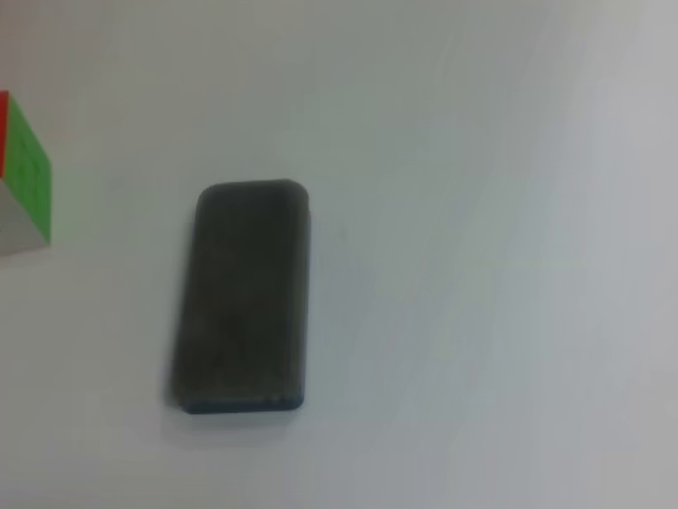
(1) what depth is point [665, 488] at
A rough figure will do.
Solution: The depth is 274 millimetres.
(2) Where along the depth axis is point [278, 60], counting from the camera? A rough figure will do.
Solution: Depth: 385 millimetres.
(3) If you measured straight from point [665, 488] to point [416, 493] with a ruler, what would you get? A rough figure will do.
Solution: Close to 78 millimetres.
